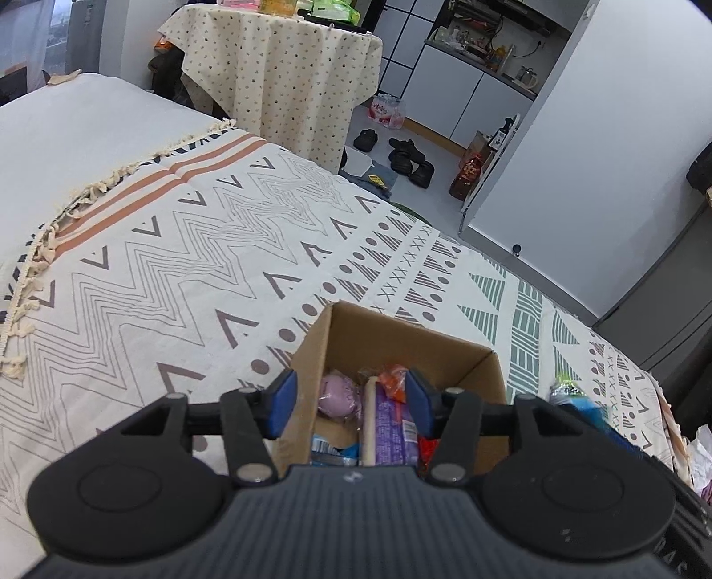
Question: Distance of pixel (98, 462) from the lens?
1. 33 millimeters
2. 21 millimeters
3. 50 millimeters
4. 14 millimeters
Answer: 3. 50 millimeters

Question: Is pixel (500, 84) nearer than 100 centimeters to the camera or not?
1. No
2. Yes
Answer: 1. No

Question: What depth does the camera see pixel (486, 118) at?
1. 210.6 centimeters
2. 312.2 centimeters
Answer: 1. 210.6 centimeters

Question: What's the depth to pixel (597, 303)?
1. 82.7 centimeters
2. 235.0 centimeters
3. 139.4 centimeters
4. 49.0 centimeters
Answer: 3. 139.4 centimeters

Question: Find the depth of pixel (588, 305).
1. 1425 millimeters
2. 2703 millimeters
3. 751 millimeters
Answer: 1. 1425 millimeters

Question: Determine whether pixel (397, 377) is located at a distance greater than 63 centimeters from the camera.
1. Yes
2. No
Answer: 2. No

